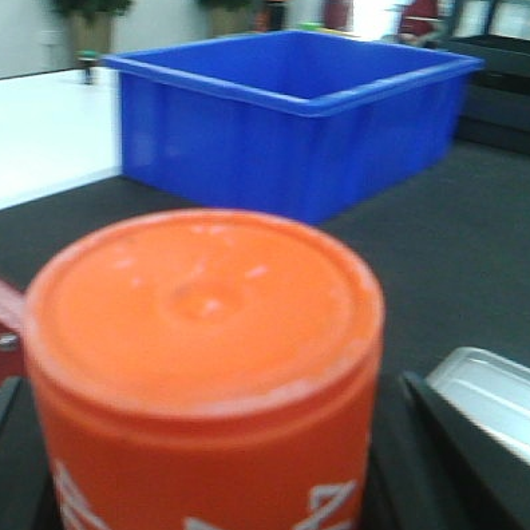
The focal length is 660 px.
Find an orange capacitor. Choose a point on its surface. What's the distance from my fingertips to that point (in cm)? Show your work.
Where the fingertips would meet: at (200, 402), depth ≈ 12.0 cm
Orange capacitor: at (202, 328), depth ≈ 8.1 cm
Ahead = object depth - fingertip depth = 8.1 - 12.0 = -3.9 cm
Right of the fingertips ≈ 0.0 cm
Down from the fingertips ≈ -1.9 cm
Total distance = √(ahead² + right² + down²) = √((-3.9)² + 0.0² + (-1.9)²) = 4.3 cm
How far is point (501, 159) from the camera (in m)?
1.083
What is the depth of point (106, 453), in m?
0.070
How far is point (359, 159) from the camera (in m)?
0.859
